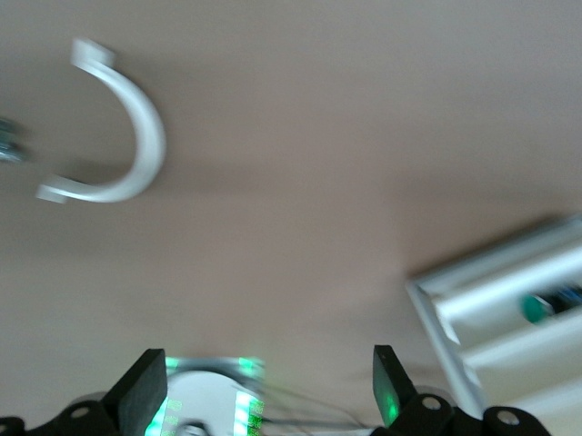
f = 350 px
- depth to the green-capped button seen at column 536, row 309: 450 millimetres
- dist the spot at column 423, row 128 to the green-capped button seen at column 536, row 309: 276 millimetres
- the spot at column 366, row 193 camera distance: 470 millimetres
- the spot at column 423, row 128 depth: 429 millimetres
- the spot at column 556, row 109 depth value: 426 millimetres
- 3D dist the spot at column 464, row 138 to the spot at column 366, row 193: 137 millimetres
